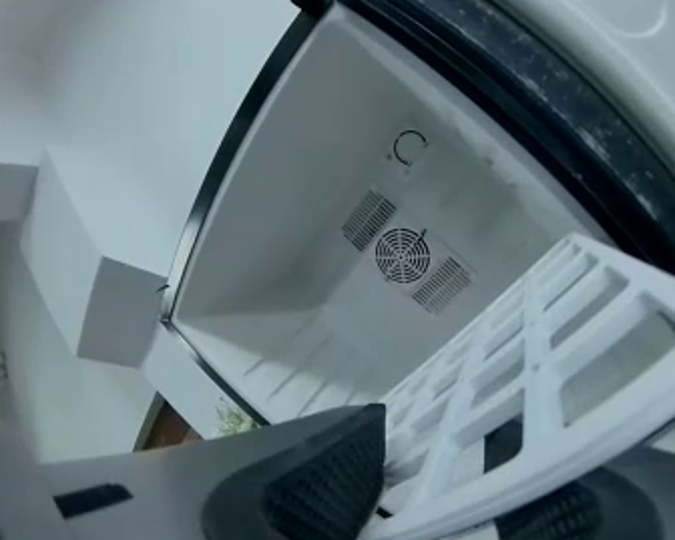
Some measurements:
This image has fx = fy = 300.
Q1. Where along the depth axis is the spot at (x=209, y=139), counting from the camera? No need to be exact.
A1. 675 mm

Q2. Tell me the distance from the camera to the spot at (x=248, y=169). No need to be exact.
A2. 262 mm

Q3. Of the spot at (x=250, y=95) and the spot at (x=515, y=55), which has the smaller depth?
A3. The spot at (x=515, y=55)

